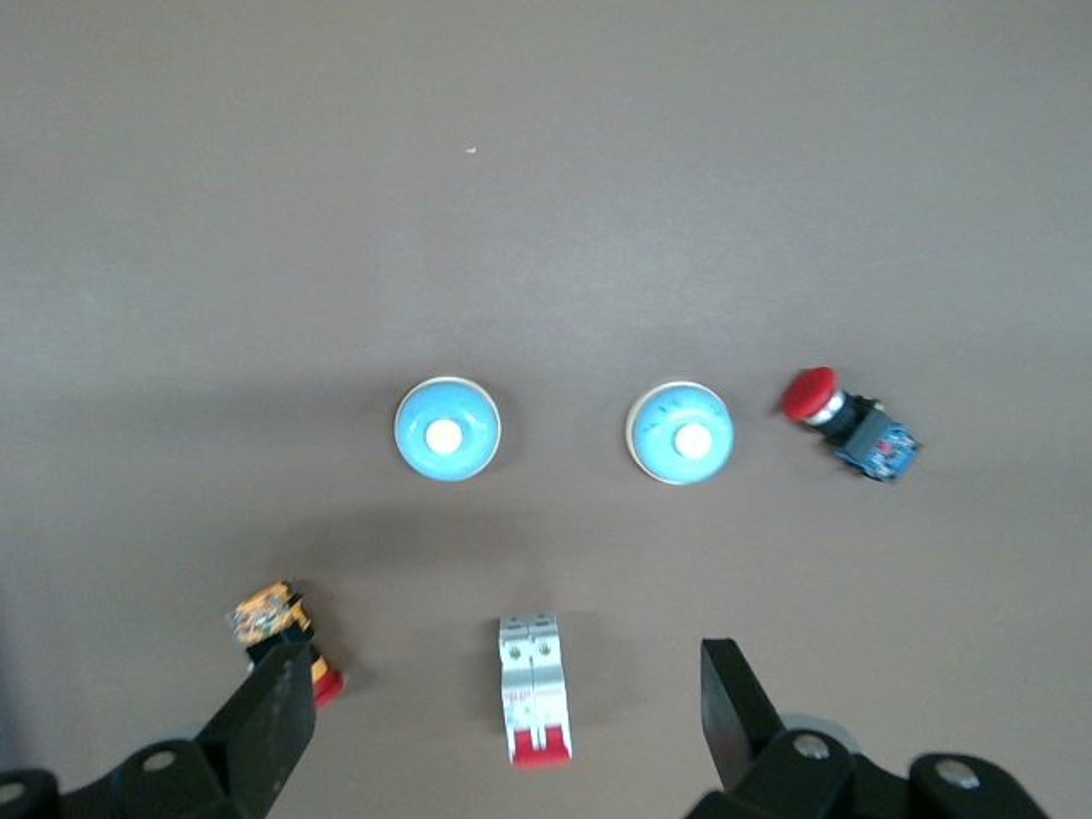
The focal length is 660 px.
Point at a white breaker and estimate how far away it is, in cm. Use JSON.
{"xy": [534, 686], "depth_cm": 36.7}
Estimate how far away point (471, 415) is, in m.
0.383
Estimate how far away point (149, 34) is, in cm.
37.3
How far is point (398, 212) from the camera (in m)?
0.392
